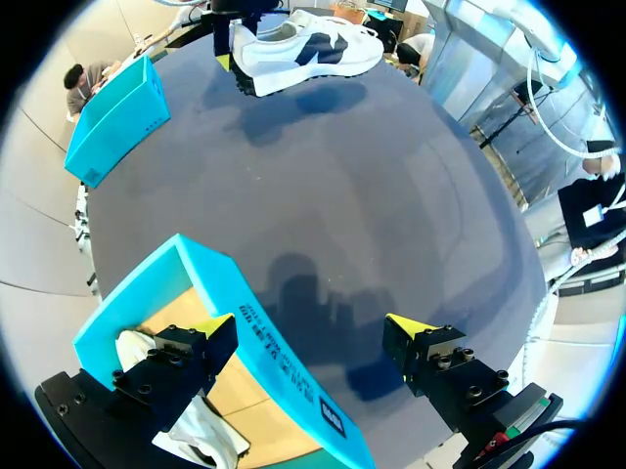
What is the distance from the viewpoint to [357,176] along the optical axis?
1.097 feet

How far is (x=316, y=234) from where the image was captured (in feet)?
1.01

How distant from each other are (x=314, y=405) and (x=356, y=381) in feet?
0.37

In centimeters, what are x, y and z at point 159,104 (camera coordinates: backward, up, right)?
(-30.6, 31.7, -35.5)

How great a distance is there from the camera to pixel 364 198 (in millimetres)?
325

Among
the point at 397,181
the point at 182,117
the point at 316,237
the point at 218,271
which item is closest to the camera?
the point at 218,271

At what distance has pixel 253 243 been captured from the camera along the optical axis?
30.1cm

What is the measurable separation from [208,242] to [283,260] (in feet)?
0.41

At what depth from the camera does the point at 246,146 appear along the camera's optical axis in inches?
13.47

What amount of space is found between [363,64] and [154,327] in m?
0.58

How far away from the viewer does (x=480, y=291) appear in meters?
0.29

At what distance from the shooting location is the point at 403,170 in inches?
13.49

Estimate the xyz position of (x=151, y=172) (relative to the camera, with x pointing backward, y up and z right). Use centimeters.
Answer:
(-32.7, 14.3, -34.2)

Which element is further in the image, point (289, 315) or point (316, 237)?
point (316, 237)

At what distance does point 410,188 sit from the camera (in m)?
0.33

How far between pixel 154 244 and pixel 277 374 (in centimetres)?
30.6

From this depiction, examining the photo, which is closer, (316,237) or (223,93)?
(316,237)
